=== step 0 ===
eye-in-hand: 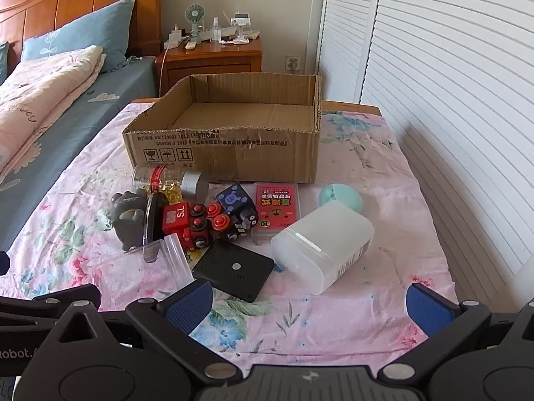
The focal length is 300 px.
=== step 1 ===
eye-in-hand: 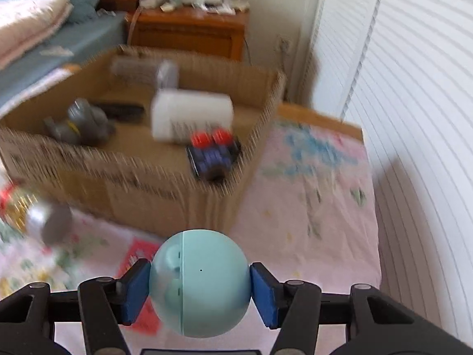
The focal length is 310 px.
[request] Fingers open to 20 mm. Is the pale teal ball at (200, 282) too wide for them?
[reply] Yep.
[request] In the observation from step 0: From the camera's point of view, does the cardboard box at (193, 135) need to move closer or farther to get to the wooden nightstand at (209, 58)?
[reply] Farther.
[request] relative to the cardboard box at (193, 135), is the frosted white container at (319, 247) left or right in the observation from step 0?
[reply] Right.
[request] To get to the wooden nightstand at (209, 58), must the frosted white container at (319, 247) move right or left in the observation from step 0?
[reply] Left.
